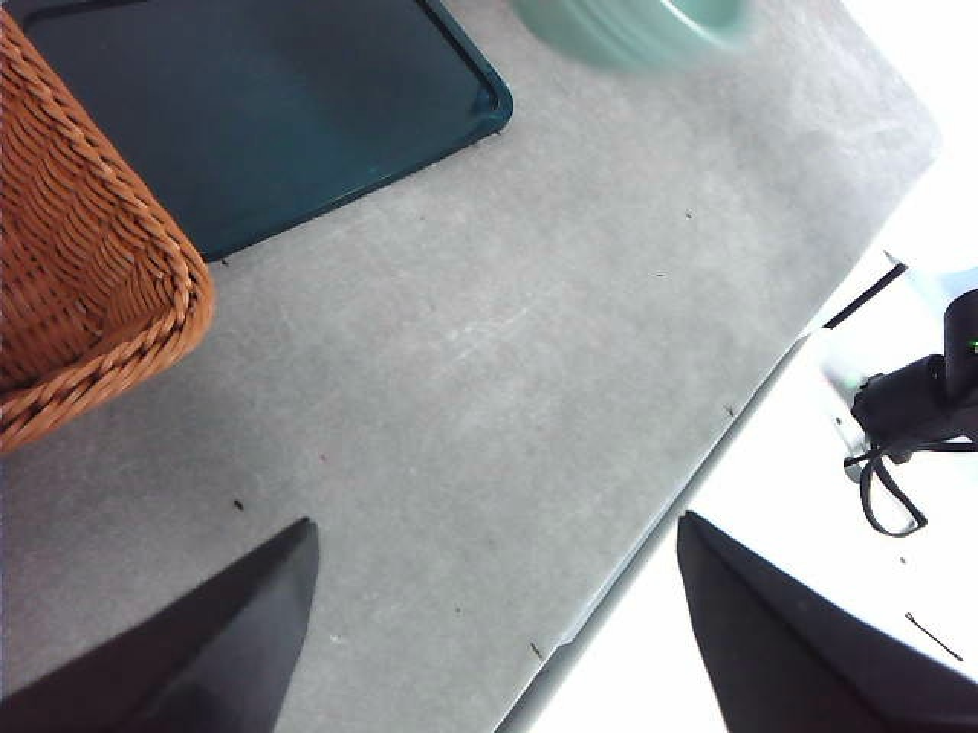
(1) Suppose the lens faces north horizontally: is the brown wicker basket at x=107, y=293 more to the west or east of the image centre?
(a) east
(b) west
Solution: (b)
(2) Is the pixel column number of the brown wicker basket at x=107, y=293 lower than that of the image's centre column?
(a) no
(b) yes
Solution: (b)
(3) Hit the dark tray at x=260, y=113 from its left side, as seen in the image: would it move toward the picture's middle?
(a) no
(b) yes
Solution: (b)
